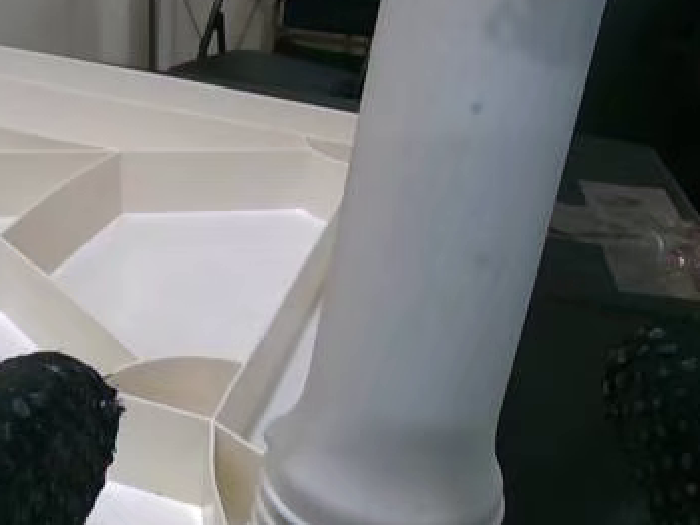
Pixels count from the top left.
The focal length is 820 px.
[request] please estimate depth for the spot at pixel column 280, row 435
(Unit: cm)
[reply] Estimated at 17.5 cm.
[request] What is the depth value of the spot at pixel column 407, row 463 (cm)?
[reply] Somewhere near 16.1 cm.
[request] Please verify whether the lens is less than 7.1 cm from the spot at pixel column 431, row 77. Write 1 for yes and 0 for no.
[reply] 0
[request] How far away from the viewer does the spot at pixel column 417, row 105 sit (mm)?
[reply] Roughly 142 mm.
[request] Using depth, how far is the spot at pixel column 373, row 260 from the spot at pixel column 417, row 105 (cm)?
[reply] Somewhere around 2.9 cm.
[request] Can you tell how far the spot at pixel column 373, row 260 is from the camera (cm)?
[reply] About 15.3 cm.
